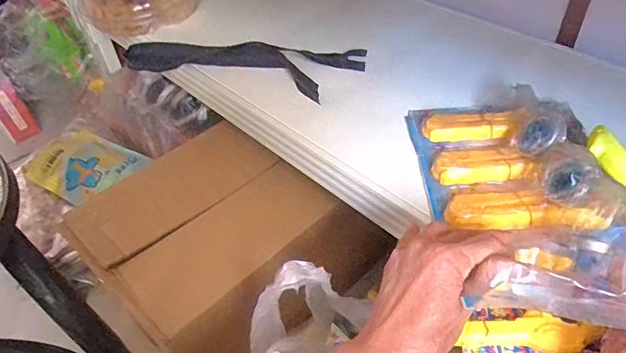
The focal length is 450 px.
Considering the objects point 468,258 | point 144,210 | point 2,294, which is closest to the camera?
point 468,258

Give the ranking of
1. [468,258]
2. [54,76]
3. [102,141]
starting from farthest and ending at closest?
[54,76], [102,141], [468,258]

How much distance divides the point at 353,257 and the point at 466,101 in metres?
0.249

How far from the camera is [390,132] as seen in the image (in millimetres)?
579

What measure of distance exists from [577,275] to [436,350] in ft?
0.489

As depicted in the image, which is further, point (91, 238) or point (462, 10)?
point (462, 10)

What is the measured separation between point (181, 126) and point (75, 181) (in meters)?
0.230

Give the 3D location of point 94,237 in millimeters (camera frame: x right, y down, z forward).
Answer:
(-276, 77, 569)

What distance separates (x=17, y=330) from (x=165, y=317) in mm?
171

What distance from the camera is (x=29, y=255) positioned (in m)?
0.355

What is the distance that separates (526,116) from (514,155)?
5.1cm

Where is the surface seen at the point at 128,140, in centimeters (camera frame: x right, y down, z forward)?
(-38.1, -7.5, 93.1)

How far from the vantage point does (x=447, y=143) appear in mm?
503

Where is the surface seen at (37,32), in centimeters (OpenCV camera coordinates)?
(-63.5, -33.3, 103.8)

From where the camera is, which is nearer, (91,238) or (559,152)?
(559,152)

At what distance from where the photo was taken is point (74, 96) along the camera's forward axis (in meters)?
1.107

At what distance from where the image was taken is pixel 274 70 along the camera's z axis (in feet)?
1.979

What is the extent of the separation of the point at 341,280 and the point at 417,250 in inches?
11.45

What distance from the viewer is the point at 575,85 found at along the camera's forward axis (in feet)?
1.917

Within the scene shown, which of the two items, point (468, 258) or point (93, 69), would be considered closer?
point (468, 258)

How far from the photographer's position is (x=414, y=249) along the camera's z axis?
1.039ft

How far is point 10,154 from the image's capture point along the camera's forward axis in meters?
1.093

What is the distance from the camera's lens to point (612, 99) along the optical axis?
55.6cm
